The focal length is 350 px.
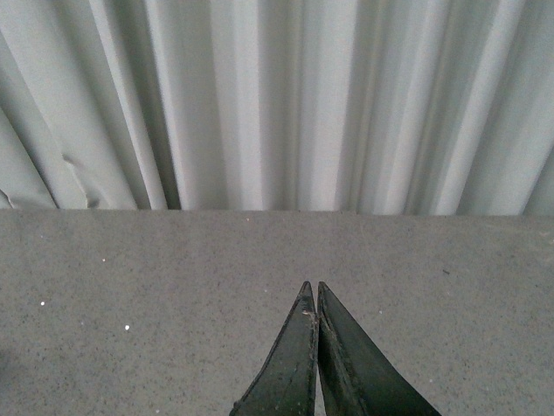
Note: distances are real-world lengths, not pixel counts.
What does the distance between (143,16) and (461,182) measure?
0.586 meters

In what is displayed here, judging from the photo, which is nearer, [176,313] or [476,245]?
[176,313]

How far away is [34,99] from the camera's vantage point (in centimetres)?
52.5

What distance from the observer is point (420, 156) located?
2.006 feet

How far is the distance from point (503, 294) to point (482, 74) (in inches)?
12.64

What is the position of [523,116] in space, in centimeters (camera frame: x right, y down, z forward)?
(39.9, -14.8, 56.0)

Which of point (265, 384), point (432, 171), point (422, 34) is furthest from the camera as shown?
point (432, 171)

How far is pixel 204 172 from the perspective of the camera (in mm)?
644

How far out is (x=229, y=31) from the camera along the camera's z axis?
0.513 meters

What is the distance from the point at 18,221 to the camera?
61.4cm

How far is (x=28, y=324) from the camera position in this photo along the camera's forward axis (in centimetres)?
42.4

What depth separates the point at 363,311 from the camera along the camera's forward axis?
43.9cm

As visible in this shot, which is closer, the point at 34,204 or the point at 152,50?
the point at 152,50

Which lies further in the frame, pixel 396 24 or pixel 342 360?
pixel 396 24

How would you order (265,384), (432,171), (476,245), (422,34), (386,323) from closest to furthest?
(265,384), (386,323), (422,34), (476,245), (432,171)

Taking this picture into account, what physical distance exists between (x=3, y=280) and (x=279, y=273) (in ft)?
1.290

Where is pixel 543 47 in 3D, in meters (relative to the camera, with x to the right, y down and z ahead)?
(0.385, -0.232, 0.504)

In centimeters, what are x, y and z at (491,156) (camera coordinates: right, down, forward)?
(38.3, -9.3, 61.8)

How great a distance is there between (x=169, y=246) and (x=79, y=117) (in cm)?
24.7

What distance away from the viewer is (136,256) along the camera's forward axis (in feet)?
1.746

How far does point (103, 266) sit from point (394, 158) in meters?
0.493

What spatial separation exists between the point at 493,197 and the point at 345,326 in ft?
2.281

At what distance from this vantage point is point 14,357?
0.385 m
